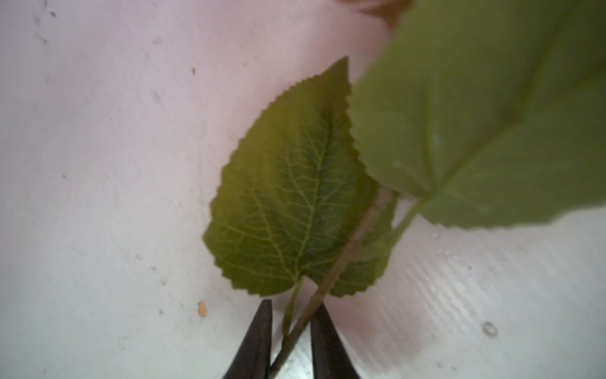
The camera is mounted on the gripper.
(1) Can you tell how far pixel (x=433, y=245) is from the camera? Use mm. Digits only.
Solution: 87
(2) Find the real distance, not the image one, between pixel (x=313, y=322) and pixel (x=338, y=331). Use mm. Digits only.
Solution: 26
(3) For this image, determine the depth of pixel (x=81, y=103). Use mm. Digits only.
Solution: 132
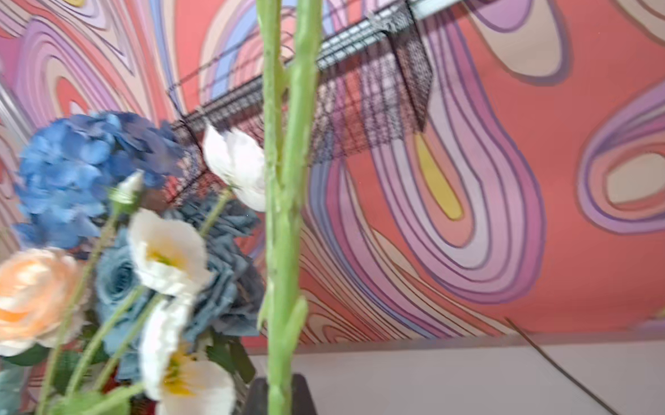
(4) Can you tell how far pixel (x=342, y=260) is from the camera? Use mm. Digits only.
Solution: 668
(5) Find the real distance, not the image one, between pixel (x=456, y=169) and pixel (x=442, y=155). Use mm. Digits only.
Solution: 26
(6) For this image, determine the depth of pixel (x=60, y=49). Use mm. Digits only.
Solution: 626
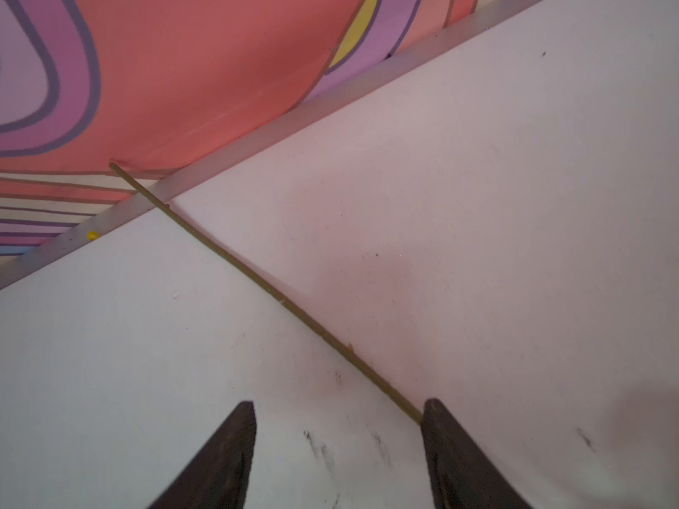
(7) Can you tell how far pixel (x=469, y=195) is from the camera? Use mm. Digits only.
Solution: 144
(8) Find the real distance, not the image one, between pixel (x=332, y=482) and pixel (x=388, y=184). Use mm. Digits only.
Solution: 135
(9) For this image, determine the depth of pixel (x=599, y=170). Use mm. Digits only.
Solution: 132
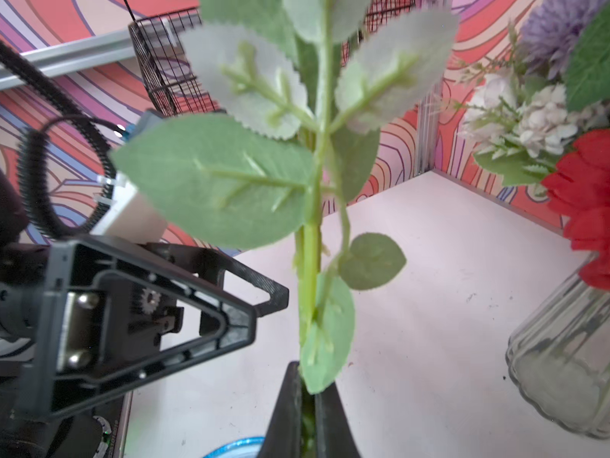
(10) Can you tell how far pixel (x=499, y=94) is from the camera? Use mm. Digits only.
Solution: 170
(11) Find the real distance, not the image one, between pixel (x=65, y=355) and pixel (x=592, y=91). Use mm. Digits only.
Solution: 226
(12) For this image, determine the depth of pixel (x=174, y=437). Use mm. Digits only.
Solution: 318
